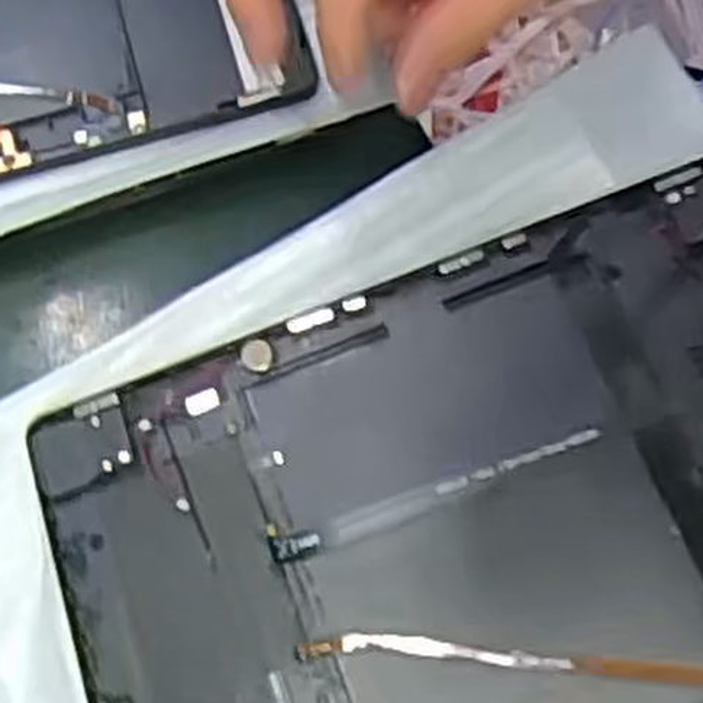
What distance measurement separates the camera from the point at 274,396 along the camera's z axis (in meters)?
0.343

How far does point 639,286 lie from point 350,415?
0.094 meters

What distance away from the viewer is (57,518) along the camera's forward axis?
33.7cm

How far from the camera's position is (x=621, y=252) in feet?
1.129

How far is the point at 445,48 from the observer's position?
1.020 ft

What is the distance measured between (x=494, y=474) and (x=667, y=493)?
0.047m

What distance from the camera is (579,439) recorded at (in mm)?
330

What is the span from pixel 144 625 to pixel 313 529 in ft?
0.178

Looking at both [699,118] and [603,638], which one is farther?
[699,118]

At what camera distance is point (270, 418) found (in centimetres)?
34.1

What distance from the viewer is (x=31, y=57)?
1.195 feet

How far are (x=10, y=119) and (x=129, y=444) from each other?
0.112 meters

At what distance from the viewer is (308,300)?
351mm

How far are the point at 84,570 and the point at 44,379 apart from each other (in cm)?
6.0

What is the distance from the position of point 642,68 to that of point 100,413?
0.202 m

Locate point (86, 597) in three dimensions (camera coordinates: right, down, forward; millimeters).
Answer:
(-76, 69, 331)

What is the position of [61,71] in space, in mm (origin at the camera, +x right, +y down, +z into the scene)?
(-98, -94, 364)

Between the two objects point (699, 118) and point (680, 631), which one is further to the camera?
point (699, 118)

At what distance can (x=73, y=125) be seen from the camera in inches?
13.96

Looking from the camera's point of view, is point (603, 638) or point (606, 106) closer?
point (603, 638)

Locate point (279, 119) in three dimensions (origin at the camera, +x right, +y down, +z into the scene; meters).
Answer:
(-0.023, -0.075, 0.357)
